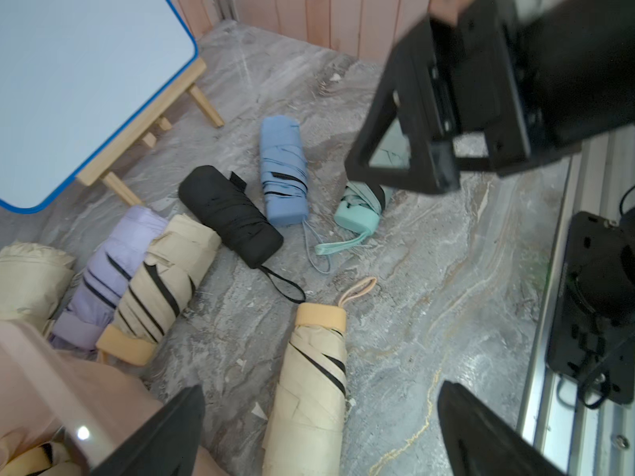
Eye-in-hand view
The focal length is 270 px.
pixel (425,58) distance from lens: 11.7 centimetres
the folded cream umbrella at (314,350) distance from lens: 24.9 centimetres
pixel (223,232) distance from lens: 31.8 centimetres
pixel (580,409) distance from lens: 24.9 centimetres
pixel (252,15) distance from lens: 59.4 centimetres
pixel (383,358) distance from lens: 27.6 centimetres
